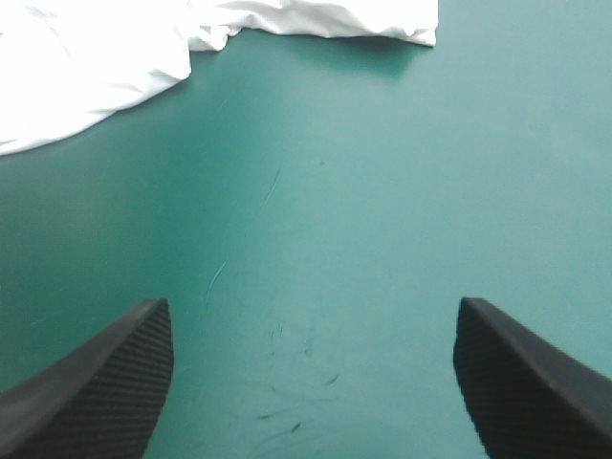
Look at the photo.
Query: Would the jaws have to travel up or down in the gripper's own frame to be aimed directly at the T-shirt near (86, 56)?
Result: Up
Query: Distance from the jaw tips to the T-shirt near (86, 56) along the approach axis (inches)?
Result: 12.0 in
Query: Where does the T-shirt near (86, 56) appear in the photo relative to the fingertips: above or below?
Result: Above
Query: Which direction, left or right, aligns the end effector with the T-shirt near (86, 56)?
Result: Left
